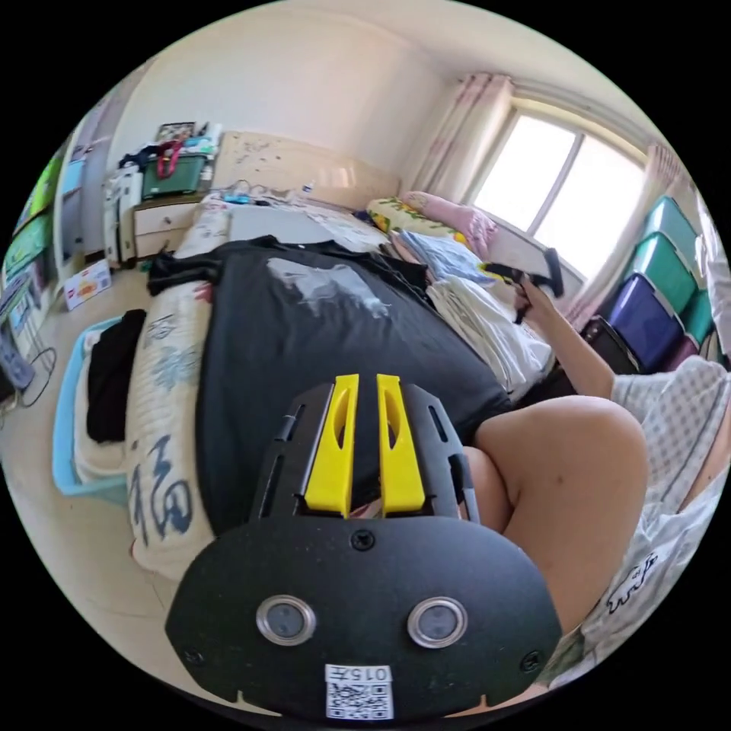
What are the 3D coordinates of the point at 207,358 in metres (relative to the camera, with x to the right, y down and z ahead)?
(-0.209, -0.020, 0.230)

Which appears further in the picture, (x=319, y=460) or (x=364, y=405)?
(x=364, y=405)

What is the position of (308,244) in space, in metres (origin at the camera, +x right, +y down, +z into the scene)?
(-0.208, -0.448, 0.644)

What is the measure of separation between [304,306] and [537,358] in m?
0.712

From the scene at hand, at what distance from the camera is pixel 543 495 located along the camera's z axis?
0.142 metres

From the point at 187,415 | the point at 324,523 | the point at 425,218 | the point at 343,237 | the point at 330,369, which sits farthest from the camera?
the point at 425,218

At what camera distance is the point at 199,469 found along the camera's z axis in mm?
147

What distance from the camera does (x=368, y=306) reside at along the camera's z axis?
0.471 metres

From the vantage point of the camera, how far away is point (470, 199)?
6.019 feet

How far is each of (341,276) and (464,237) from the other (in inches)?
58.25

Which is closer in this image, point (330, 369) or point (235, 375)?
point (235, 375)

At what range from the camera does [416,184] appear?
78.27 inches

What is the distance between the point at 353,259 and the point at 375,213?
160.2 centimetres

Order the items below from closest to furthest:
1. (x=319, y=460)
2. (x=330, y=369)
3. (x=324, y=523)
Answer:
1. (x=324, y=523)
2. (x=319, y=460)
3. (x=330, y=369)

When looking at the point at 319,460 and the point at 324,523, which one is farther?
the point at 319,460

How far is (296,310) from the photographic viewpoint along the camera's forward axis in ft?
1.204

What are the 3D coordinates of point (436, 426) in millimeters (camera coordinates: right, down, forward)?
(30, 23, 88)

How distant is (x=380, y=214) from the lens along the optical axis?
1714 mm

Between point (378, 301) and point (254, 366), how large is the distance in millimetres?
356

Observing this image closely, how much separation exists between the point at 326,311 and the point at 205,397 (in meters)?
0.270

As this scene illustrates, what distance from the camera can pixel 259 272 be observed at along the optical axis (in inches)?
16.80

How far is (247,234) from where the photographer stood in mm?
628
